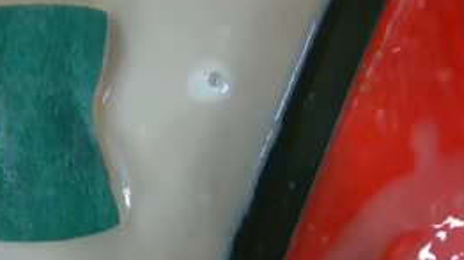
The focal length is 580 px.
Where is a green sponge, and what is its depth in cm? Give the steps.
Pixel: (46, 121)
Edges: (36, 5), (51, 241)
Size in pixels = sqrt((51 - 36)**2 + (241 - 5)**2) = 236 px
True size ~ 9.5 cm
Depth = focal length * true size / size in pixels = 580 * 9.5 / 236 = 23.3 cm
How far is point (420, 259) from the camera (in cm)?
28.7
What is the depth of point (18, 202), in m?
0.23
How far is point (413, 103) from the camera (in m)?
0.28
